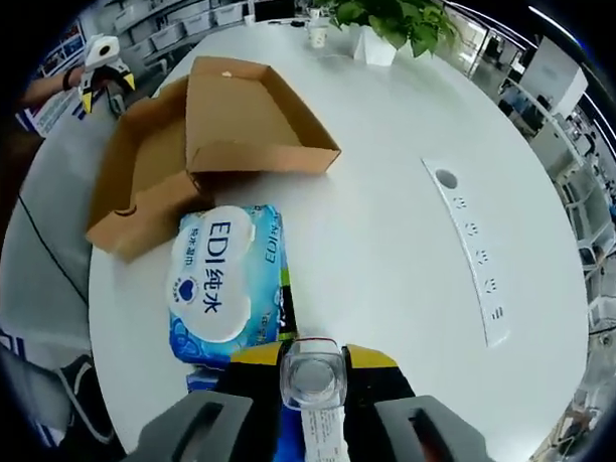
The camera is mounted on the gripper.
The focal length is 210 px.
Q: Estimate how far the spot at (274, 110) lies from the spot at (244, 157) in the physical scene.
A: 176 mm
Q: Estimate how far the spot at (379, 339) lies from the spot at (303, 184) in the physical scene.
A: 195 mm
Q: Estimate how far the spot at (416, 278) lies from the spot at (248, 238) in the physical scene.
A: 178 mm
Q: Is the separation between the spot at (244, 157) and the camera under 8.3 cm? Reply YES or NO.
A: NO
